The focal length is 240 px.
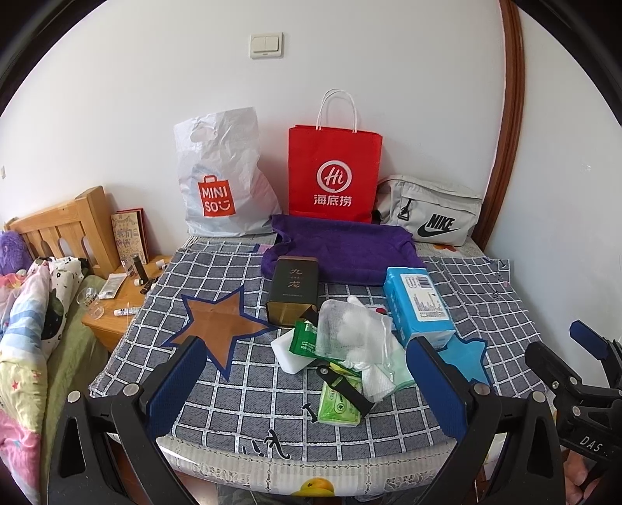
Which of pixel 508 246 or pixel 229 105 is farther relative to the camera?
pixel 508 246

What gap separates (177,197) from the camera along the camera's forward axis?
702mm

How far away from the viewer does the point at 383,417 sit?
27.6 cm

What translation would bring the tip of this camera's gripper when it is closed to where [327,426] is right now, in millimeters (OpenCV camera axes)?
(28, 173, 138)

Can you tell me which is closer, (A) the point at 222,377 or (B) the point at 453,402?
(B) the point at 453,402

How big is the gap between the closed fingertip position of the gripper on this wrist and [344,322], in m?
0.218

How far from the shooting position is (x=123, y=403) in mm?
54

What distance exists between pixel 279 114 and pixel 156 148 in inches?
16.25

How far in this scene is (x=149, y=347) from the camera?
32.5 centimetres

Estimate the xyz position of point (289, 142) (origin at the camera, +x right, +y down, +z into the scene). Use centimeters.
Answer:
(-4.2, -30.5, 51.1)

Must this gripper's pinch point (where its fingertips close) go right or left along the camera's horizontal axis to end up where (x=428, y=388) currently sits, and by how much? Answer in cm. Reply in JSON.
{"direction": "right", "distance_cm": 5.1}

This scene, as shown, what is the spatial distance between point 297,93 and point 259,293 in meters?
0.533

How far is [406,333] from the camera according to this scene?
34.7cm

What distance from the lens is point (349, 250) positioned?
1.899 feet

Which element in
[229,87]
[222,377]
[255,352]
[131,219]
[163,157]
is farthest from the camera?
[131,219]

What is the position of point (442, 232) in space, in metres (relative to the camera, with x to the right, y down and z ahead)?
(0.398, -0.109, 0.614)

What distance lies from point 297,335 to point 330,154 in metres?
0.427

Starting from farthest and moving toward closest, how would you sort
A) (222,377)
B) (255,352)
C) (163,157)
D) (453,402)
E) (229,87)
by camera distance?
(163,157)
(229,87)
(255,352)
(222,377)
(453,402)

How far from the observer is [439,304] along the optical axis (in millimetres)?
371

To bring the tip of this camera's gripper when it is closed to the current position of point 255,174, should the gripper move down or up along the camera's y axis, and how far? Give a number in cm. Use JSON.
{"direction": "up", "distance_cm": 25.2}

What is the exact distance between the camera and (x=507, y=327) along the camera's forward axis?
391 mm

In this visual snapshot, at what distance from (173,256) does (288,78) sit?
1.836 feet

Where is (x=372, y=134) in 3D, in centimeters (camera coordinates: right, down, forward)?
(15.9, -33.0, 49.8)

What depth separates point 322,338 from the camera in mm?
313

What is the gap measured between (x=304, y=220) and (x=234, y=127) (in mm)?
304

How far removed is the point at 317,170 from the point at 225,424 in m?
0.556
